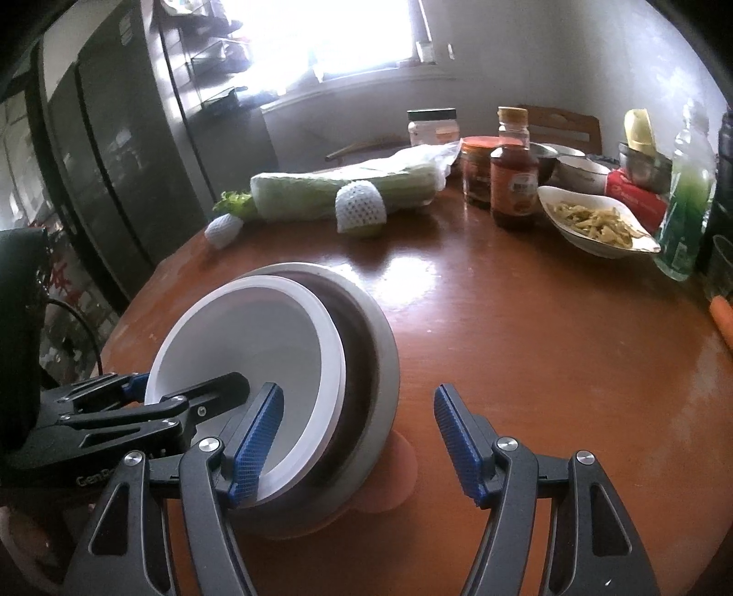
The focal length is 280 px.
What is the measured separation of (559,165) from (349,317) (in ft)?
1.601

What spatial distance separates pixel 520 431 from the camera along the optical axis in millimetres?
144

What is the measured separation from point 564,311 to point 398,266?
172mm

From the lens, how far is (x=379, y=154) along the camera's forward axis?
3.778 feet

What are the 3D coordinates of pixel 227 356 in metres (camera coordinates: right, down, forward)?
(-0.080, 0.025, 0.154)

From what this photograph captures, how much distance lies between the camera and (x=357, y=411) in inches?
4.13

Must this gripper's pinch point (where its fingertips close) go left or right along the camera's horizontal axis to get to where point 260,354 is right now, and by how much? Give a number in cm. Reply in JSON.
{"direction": "left", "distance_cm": 6.2}

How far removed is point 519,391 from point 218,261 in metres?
0.425

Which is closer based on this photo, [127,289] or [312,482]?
[312,482]

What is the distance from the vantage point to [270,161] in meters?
1.188

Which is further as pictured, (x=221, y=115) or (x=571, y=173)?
(x=221, y=115)

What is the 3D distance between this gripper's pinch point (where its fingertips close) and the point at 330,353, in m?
0.035

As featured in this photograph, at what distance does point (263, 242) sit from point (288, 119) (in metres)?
1.115

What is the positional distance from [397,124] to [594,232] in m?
1.154

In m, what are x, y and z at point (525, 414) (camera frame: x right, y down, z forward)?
(0.105, 0.064, 0.152)

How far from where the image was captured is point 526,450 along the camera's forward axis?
0.225 feet

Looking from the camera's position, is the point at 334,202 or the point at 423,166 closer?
the point at 423,166

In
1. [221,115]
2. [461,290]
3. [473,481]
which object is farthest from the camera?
[221,115]

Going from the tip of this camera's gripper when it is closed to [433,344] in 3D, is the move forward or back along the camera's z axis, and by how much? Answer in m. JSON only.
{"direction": "forward", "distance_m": 0.080}

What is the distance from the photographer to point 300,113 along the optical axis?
3.589 ft

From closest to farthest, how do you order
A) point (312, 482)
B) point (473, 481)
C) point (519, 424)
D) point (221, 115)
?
point (473, 481) → point (312, 482) → point (519, 424) → point (221, 115)

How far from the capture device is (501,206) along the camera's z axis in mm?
297

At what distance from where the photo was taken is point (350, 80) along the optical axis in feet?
3.180

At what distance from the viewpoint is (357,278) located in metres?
0.289

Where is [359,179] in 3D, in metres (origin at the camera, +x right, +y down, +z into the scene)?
(-0.003, -0.173, 0.337)

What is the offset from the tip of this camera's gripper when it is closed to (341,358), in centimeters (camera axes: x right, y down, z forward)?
(-0.9, -2.0, -2.5)

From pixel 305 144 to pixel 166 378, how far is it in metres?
1.394
